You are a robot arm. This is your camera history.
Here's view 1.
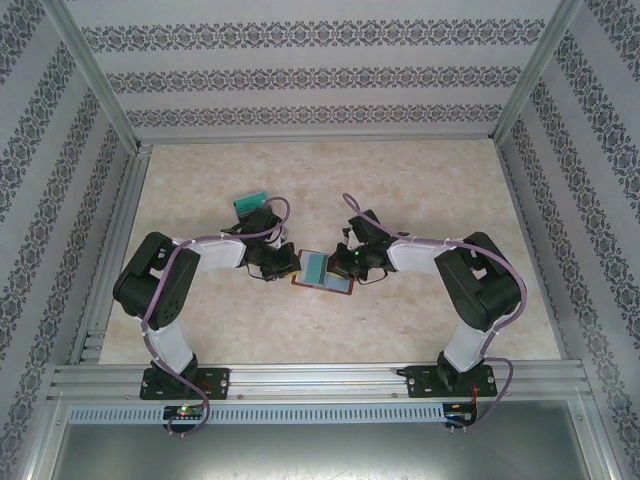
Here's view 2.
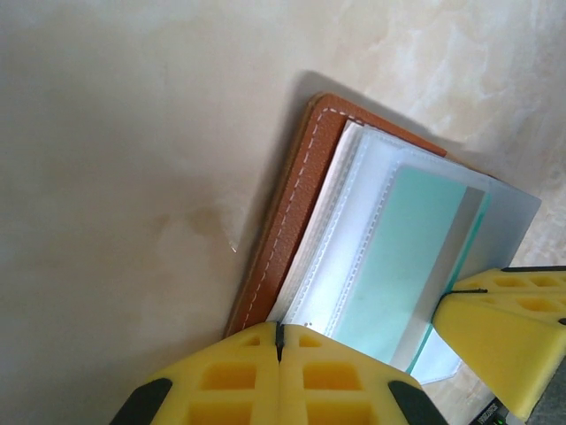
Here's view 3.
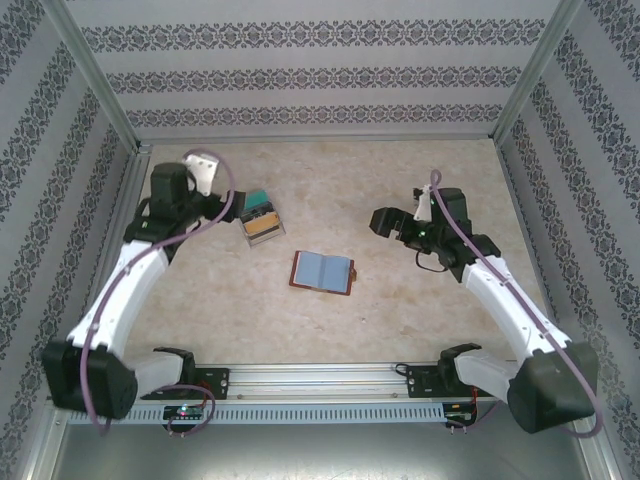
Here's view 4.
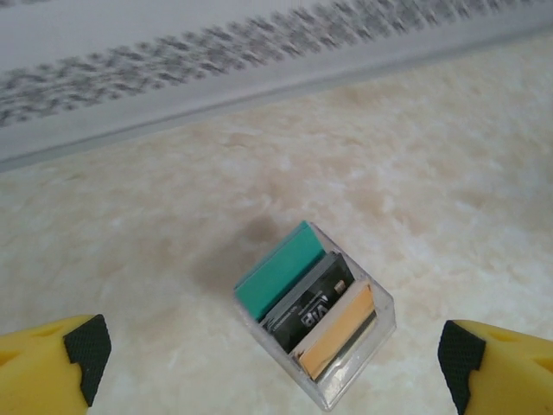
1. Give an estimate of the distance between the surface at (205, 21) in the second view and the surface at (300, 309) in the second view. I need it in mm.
70 mm
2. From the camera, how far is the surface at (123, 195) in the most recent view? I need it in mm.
424 mm
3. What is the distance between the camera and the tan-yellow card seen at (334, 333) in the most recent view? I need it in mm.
280 mm
